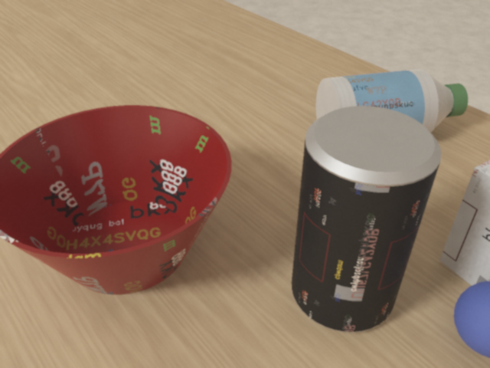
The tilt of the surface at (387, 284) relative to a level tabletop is 90 degrees.
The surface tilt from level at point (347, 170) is 45 degrees.
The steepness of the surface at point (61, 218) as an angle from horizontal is 65 degrees.
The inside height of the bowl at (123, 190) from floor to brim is 66 millimetres.
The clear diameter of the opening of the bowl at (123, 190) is 145 millimetres.
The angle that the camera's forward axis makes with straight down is 51 degrees.
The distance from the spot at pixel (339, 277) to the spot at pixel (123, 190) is 189 millimetres.
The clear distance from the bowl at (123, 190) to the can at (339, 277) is 44 millimetres.
